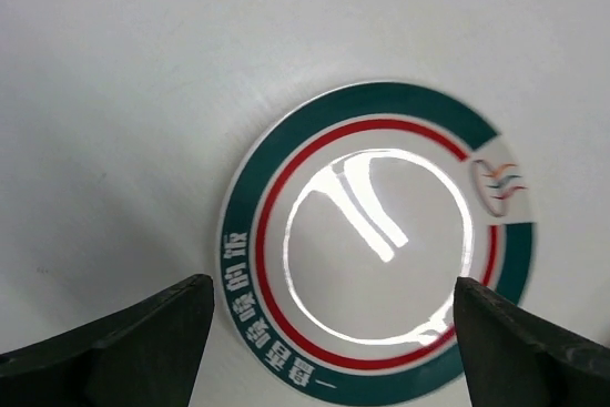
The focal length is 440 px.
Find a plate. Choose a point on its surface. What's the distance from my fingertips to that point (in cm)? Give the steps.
Where the fingertips would meet: pixel (330, 286), depth ~ 14.9 cm
Plate: pixel (383, 193), depth ~ 27.7 cm
Forward = object depth - fingertip depth = 27.7 - 14.9 = 12.8 cm
Right of the fingertips ~ 2.9 cm
Down from the fingertips ~ -4.4 cm
Distance = sqrt(forward**2 + right**2 + down**2) = sqrt(12.8**2 + 2.9**2 + (-4.4)**2) = 13.8 cm
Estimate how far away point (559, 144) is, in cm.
31.5
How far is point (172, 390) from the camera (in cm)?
11.7
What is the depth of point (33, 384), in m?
0.066
